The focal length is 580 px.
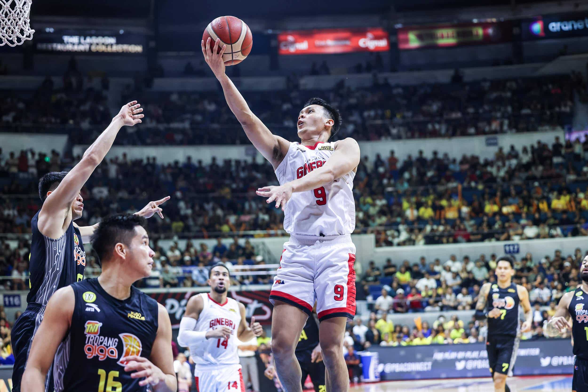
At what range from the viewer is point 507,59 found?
31125mm

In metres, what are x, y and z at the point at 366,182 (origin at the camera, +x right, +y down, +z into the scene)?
(3.25, -0.60, 25.75)

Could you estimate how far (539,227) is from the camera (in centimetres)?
2188

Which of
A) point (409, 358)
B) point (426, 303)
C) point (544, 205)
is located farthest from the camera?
point (544, 205)

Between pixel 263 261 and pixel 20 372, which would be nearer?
pixel 20 372

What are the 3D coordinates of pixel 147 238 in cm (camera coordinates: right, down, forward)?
(-94, 27, 369)

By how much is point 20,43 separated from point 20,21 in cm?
31

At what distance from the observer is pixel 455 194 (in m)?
24.4

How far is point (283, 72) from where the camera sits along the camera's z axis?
104ft

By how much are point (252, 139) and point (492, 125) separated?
79.7 feet

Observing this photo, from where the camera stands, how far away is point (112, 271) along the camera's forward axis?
11.6 ft

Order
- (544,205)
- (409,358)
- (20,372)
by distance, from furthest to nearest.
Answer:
(544,205)
(409,358)
(20,372)

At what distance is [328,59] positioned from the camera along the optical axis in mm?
32219

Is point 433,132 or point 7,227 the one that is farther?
point 433,132

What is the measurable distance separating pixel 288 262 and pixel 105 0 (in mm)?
28730

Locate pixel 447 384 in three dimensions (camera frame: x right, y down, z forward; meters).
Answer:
(3.93, 4.84, 14.81)

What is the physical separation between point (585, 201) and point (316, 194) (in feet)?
67.3

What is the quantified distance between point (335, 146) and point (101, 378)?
3.13 m

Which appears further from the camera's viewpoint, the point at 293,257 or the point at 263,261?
the point at 263,261

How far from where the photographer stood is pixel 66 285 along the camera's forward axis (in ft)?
16.9

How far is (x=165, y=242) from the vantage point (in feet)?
71.7

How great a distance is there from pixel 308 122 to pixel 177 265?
15226 millimetres

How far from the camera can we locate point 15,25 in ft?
21.1
